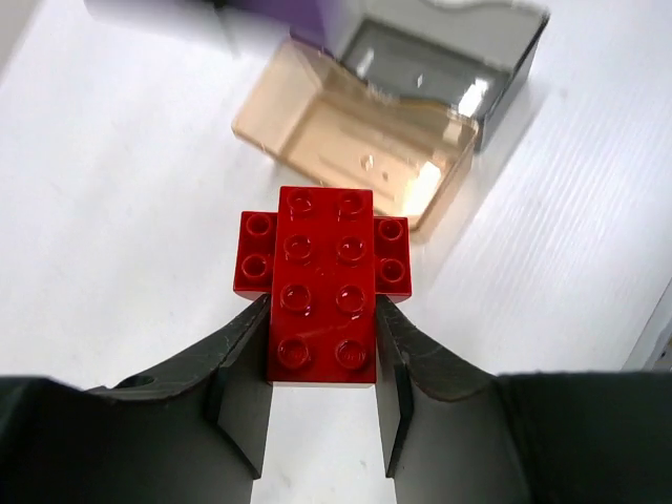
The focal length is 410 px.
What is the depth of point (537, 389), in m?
0.033
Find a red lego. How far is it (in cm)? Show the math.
Pixel: (339, 254)
Edge pixels: (322, 188), (322, 382)
Apparent size = 382 − 188 = 194 px
True size ≈ 6.3 cm
Depth = focal length × true size ÷ apparent size = 410 × 6.3 ÷ 194 = 13.3 cm
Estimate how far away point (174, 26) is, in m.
0.419
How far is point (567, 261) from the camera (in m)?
0.285
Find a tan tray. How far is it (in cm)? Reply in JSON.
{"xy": [309, 112], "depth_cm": 35.9}
